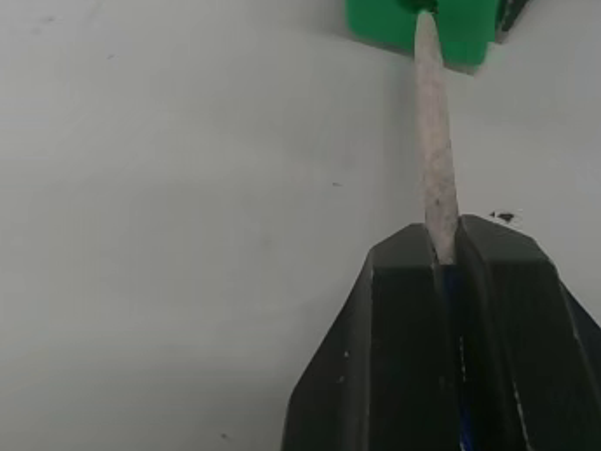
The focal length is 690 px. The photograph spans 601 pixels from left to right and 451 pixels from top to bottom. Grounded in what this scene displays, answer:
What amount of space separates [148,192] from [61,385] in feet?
0.12

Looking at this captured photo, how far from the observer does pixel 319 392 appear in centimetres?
6.8

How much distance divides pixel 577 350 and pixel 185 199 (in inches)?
3.22

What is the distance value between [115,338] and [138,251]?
0.051ft

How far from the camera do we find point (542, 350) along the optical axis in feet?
0.21

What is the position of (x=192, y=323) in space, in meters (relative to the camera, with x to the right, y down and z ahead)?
(-0.018, 0.016, 0.119)

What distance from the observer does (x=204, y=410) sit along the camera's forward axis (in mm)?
113

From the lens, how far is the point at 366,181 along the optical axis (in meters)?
0.13

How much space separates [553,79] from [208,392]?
0.09m

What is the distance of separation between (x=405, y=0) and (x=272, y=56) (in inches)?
1.16

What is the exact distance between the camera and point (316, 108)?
0.13 meters

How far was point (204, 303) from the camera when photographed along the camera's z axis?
0.12 metres

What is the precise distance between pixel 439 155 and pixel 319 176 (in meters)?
0.02

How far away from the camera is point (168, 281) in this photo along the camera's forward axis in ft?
0.40

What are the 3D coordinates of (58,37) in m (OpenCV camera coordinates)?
(-0.050, -0.039, 0.147)

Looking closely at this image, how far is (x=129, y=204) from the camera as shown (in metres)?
0.13

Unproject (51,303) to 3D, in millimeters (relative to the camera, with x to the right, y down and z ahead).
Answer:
(-42, 13, 124)

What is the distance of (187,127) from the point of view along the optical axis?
134 mm
